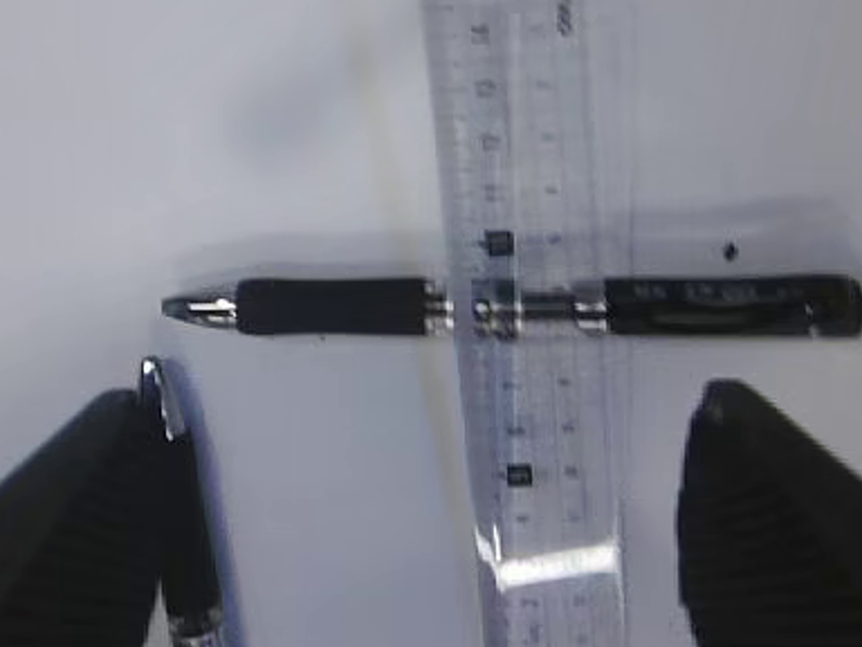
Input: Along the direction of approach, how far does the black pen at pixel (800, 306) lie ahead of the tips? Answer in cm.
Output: About 8.2 cm.
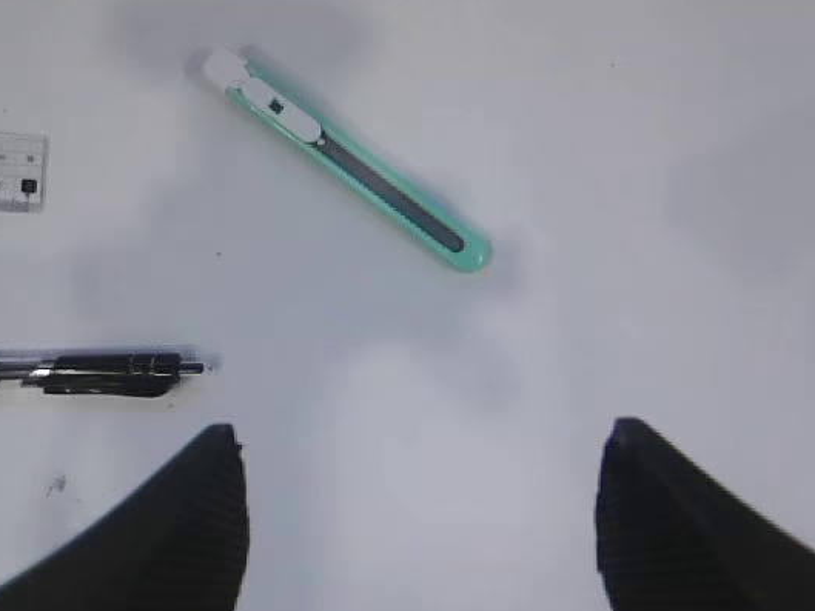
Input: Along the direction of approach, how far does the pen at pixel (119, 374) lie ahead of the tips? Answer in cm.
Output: About 14.0 cm.
